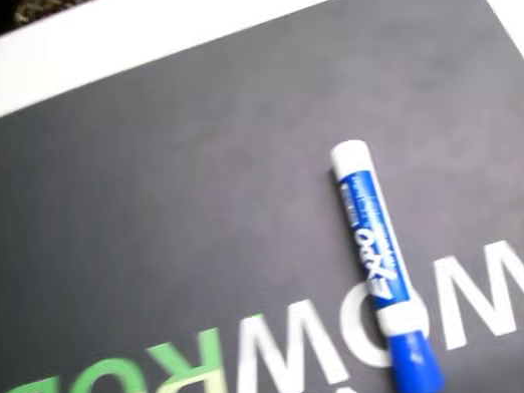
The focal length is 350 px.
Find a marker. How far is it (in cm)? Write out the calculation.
Pixel: (415, 368)
Edge pixels: (366, 281), (404, 268)
Size in the image = √((404 - 366)² + (281 - 268)²) = 40 px
Physical size ≈ 1.6 cm
Distance = focal length × physical size / size in the image = 350 × 1.6 / 40 = 14.0 cm
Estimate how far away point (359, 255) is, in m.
0.163
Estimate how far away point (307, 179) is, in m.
0.176
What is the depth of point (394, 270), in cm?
14.2
